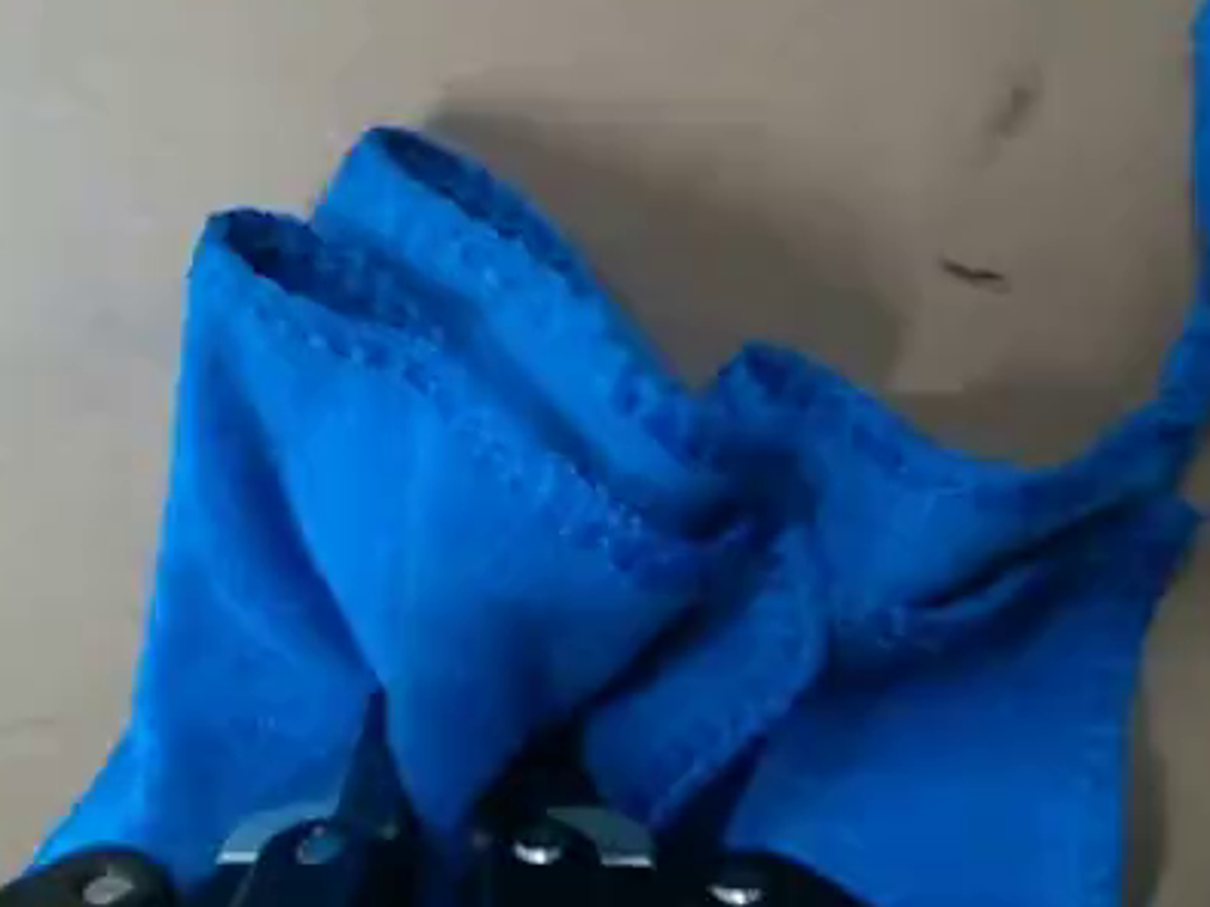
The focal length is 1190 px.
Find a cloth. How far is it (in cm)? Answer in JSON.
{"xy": [450, 493], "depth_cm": 12.7}
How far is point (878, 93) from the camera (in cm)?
13.3
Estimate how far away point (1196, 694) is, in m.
0.154
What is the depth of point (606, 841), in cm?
11.1
